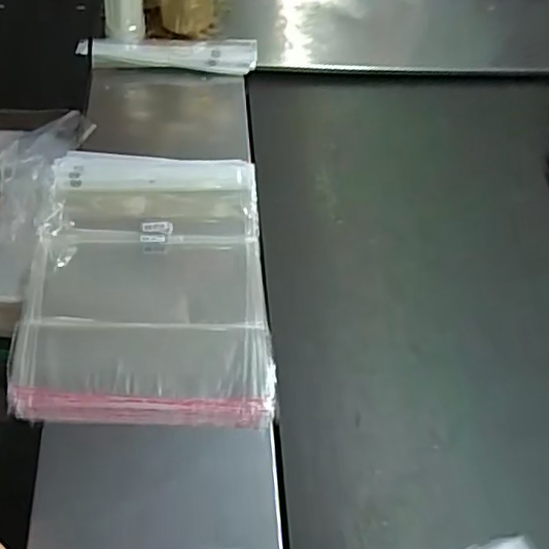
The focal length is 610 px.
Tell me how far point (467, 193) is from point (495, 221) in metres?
0.055

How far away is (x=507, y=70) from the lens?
1.068 metres

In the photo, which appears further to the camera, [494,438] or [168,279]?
[494,438]

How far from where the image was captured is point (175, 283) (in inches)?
27.99

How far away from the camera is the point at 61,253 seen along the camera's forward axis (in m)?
0.733

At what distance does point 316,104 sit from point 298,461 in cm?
55.5

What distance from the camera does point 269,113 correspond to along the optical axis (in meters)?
0.963

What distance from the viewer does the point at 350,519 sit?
2.100 ft

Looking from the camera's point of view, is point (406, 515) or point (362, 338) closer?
point (406, 515)

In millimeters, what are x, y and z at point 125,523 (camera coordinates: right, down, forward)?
(-145, 237, 574)

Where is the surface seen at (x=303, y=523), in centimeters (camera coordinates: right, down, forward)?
(2.1, 24.5, 63.7)

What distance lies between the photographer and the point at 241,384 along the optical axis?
652mm

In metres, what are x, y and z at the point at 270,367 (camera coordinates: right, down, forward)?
(-0.011, 0.098, 0.673)

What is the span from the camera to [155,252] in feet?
2.416

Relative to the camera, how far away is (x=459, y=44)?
110.5 cm

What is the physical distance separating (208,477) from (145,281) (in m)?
0.234

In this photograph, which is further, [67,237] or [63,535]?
[67,237]

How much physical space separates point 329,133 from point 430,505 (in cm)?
52.7

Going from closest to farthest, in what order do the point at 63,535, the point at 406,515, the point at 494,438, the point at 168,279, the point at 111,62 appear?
the point at 63,535 < the point at 406,515 < the point at 168,279 < the point at 494,438 < the point at 111,62

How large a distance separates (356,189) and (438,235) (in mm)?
123

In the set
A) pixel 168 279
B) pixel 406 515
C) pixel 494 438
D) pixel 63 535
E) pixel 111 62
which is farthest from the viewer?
pixel 111 62

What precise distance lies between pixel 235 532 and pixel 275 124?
59.1 centimetres

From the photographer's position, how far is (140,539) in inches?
22.42
